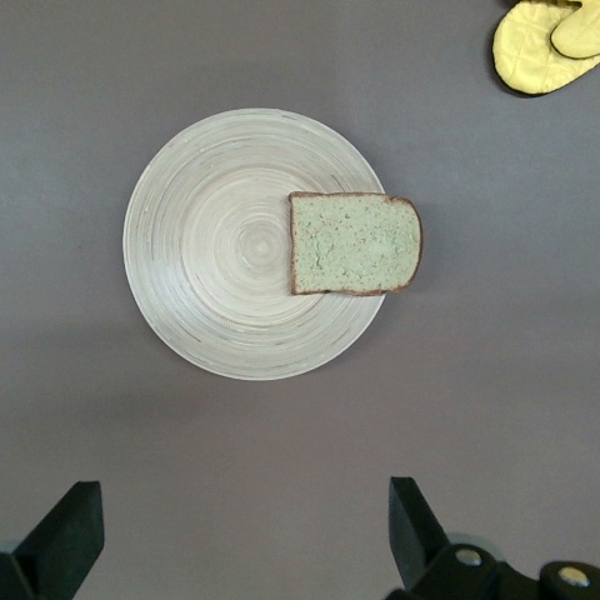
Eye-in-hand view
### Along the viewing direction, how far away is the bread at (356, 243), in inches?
~20.6 in.

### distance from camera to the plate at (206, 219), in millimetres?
~559 mm.

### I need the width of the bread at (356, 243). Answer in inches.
~5.5 in.

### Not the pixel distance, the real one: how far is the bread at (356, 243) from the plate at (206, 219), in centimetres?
~17.4 cm.

